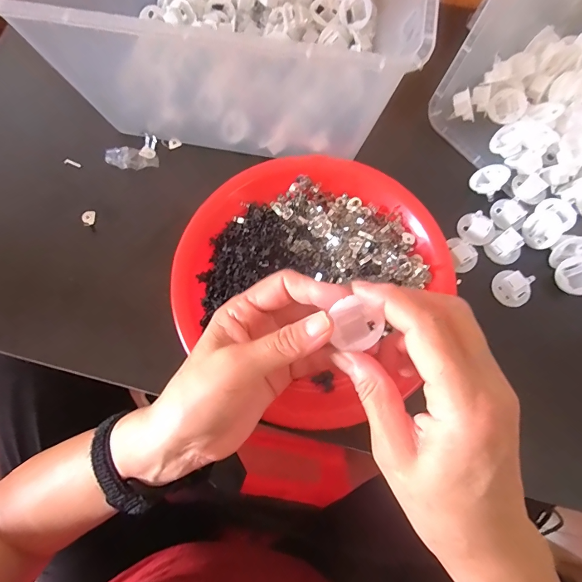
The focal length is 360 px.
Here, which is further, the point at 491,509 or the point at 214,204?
the point at 214,204

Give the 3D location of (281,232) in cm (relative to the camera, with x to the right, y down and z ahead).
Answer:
(-0.9, -5.2, 31.9)

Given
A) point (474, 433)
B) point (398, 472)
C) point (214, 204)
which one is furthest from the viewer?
point (214, 204)

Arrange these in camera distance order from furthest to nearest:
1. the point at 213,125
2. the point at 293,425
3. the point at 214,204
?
the point at 213,125
the point at 214,204
the point at 293,425

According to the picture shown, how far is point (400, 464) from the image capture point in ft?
0.563

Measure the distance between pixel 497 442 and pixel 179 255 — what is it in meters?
0.257

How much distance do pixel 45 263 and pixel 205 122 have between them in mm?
212

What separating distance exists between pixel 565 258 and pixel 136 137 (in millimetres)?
421

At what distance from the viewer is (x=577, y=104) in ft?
1.084

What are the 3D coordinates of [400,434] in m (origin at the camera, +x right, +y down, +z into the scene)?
(0.054, 0.071, 0.178)

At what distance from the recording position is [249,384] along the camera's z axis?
0.195 metres

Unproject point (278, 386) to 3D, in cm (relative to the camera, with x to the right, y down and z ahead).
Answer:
(-0.8, 6.3, 23.8)

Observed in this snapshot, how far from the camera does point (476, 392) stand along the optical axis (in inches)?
6.05

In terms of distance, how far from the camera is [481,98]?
1.163 feet

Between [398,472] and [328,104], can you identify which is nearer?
[398,472]

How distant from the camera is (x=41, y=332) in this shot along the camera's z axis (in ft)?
1.212

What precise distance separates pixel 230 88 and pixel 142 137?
0.330 feet

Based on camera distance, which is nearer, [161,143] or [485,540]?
[485,540]

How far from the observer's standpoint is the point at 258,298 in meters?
0.221

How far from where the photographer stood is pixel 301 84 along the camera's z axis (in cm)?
37.4

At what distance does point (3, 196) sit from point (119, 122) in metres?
0.130

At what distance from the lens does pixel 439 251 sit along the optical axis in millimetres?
311

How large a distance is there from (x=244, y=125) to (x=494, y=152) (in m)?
0.247
